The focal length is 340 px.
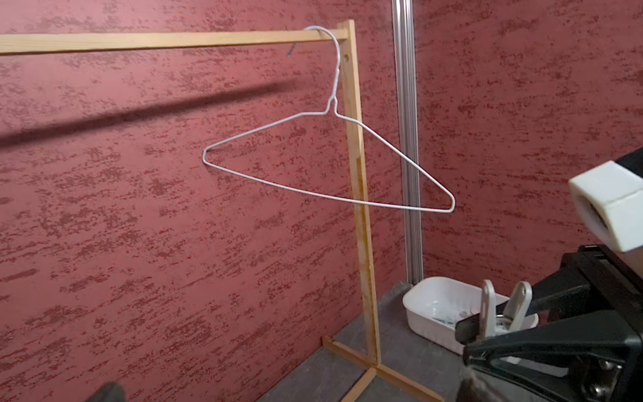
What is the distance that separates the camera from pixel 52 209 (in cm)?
39.5

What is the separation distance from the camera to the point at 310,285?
73.8 cm

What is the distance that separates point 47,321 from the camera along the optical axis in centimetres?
40.7

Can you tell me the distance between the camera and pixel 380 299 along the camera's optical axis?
93.0cm

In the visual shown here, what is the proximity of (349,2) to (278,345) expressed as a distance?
2.231 ft

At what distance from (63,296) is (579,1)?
3.007 feet

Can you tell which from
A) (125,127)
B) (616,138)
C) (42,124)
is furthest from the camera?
(616,138)

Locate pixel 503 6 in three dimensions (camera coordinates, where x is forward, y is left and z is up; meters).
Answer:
(0.706, -0.353, 0.357)

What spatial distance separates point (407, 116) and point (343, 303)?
46.9 centimetres

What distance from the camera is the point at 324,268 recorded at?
76.4 centimetres

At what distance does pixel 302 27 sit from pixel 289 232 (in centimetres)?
36.4

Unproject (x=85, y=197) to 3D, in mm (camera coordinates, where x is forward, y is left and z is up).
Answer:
(419, 310, 4)

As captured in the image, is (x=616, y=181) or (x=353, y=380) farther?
(x=353, y=380)

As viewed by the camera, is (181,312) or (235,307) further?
(235,307)

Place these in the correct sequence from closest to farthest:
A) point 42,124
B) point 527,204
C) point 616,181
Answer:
point 616,181 → point 42,124 → point 527,204

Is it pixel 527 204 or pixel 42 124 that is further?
pixel 527 204

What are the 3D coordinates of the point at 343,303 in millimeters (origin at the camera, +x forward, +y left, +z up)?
(827, -49, -231)

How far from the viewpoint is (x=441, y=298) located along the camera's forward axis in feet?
2.829

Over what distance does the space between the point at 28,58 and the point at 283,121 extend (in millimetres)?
374

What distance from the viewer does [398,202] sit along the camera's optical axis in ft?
3.117

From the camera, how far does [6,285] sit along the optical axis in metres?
0.373

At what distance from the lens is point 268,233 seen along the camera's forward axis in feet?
2.094

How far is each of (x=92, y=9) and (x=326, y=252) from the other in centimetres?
57.0
